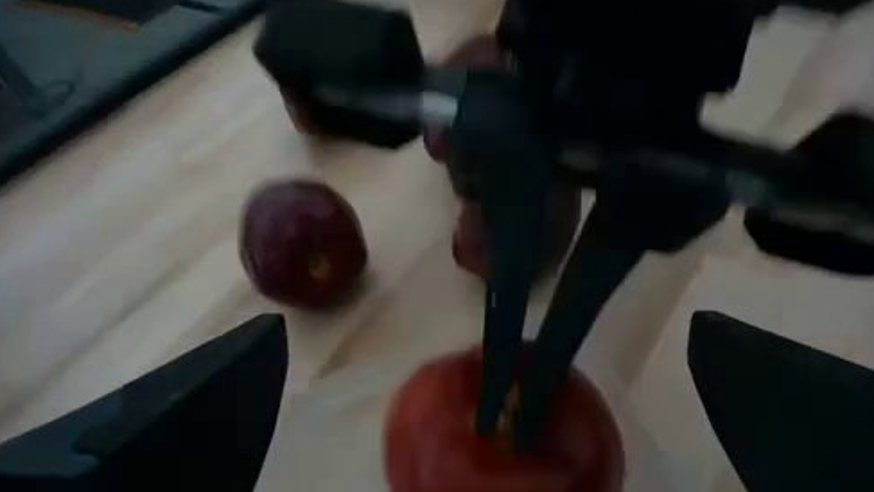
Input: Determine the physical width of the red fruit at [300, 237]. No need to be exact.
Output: 3 in
